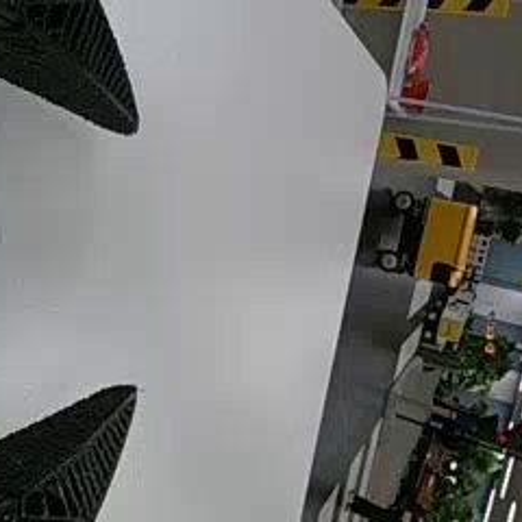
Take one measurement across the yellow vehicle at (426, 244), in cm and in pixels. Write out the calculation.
True size ≈ 69.7 cm
Edge pixels: (418, 277), (439, 199)
Size in the image = √((439 − 418)² + (277 − 199)²) = 81 px
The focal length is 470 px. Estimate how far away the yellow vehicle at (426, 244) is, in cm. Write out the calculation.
Depth = focal length × true size / size in the image = 470 × 69.7 / 81 = 404.4 cm
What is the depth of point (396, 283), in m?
5.353
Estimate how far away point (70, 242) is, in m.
0.202
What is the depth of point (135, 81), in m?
0.216
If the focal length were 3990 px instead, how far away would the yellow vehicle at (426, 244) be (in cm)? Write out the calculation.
Depth = focal length × true size / size in the image = 3990 × 69.7 / 81 = 3433.4 cm
